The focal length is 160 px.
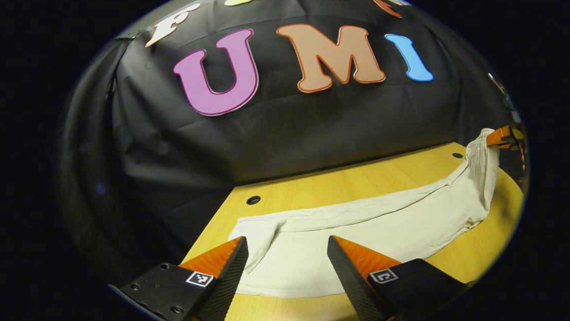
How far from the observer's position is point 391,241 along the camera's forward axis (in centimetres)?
21.3

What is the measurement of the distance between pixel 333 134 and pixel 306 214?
29.7cm

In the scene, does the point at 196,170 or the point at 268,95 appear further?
the point at 196,170

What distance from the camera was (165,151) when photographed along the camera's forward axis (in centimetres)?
49.3

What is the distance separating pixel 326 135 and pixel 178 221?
2.543 ft

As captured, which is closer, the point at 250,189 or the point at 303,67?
the point at 303,67

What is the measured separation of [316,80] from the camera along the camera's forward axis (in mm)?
414

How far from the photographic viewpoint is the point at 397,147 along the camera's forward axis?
507 millimetres

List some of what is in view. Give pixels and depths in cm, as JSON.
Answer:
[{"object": "wooden table", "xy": [318, 187], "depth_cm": 49.3}, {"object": "white trousers", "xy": [368, 227], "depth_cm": 27.0}]

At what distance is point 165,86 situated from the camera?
1.267 feet

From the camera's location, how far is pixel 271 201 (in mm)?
495

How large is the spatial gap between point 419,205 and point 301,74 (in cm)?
49.9

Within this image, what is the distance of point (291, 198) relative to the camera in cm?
47.9

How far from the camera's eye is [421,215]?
23.7 cm

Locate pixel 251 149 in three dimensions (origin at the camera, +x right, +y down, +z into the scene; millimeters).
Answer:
(-111, -42, 526)

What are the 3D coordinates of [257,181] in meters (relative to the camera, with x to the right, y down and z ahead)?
(-0.108, 0.093, 0.622)

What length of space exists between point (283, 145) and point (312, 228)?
1.007 ft

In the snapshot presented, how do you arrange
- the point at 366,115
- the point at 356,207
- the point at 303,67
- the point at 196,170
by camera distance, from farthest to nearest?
1. the point at 196,170
2. the point at 366,115
3. the point at 303,67
4. the point at 356,207
